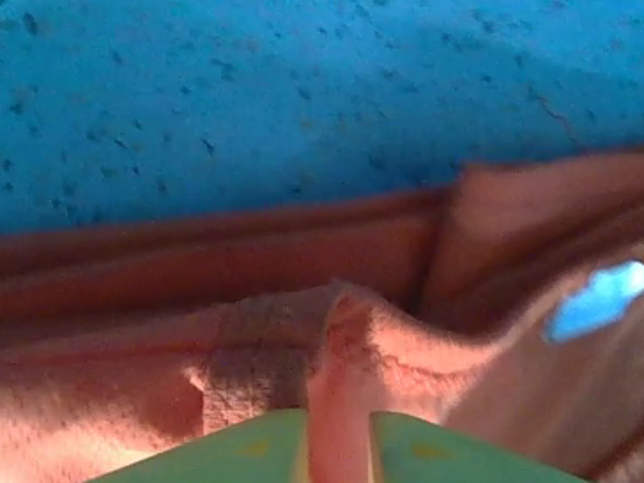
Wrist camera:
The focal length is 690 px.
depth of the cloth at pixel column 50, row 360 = 0.107 m
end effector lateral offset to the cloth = 0.045 m left
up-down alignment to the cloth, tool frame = 0.001 m up
